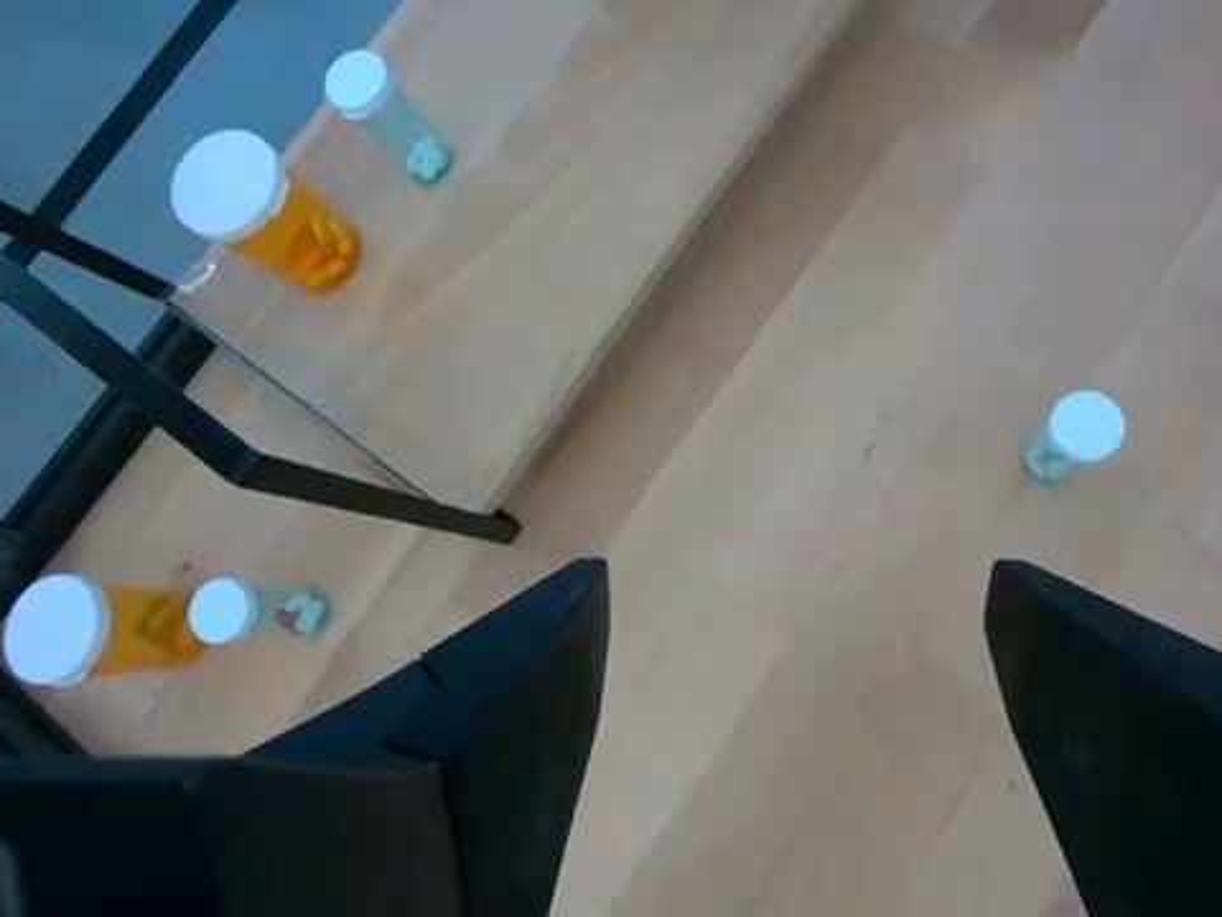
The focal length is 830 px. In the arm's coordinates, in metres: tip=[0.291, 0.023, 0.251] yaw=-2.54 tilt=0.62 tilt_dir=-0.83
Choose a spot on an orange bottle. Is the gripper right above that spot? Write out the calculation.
Orange bottle: at (245, 205)
Going straight down, the gripper lands at: (803, 668)
Offset right in the picture: about -0.213 m
Offset up in the picture: about 0.173 m
Picture right, in the arm's axes = (cos(yaw), sin(yaw)) = (cos(-2.54), sin(-2.54)) = (-0.824, -0.566)
Picture up, in the arm's axes = (-sin(yaw), cos(yaw)) = (0.566, -0.824)
Move = offset right * picture right + offset up * picture up = -0.213 * (-0.824, -0.566) + 0.173 * (0.566, -0.824) = (0.273, -0.022) m
Goal = tip + move = (0.291, 0.023) + (0.273, -0.022) = (0.564, 0.001) m
Length of the move = sqrt(0.273^2 + (-0.022)^2) = 0.274 m
Lined up (within 0.02 m)? 0.274 >= 0.02, so no
